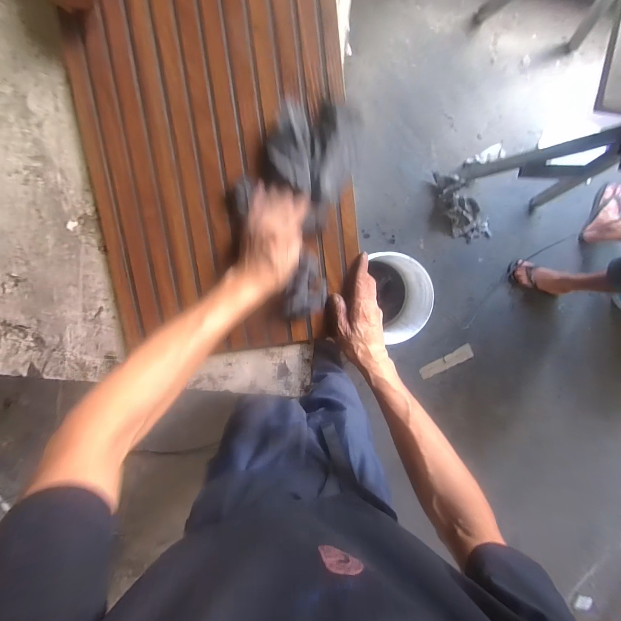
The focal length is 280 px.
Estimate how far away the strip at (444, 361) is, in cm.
132.1
